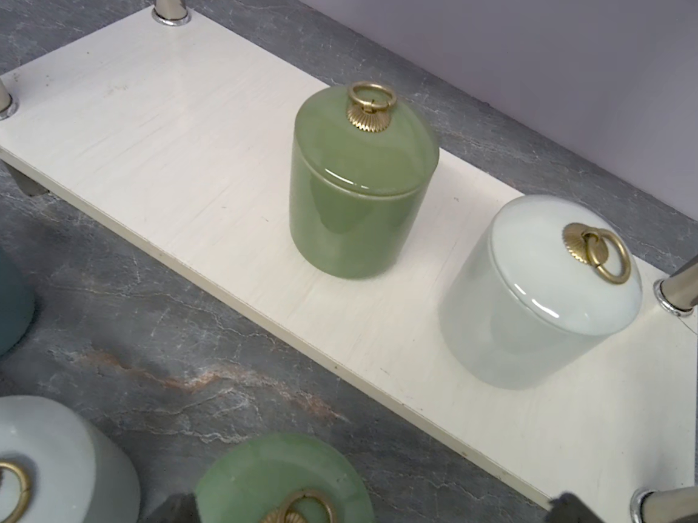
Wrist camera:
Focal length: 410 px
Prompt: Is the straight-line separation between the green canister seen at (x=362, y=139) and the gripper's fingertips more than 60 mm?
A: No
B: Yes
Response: B

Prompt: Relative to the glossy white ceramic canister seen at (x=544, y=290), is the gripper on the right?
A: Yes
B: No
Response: B

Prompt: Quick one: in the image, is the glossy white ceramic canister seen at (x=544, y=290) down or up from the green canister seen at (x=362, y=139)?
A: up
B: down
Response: B

